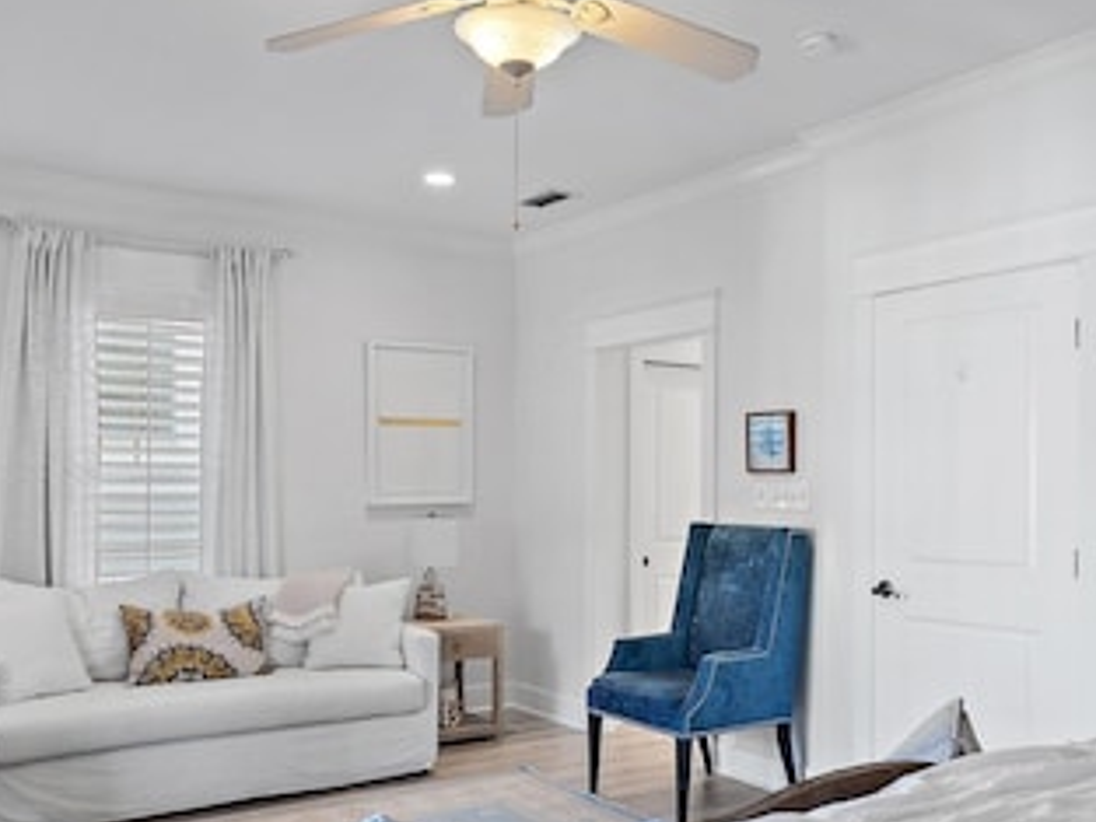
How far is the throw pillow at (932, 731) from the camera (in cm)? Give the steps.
Opposite edges: (889, 754), (974, 724)
Real size: about 16.8 cm
Size in the image = sqrt((974 - 889)^2 + (754 - 724)^2) = 90 px
Focal length: about 1160 px
Distance = focal length * real size / size in the image = 1160 * 16.8 / 90 = 216.5 cm
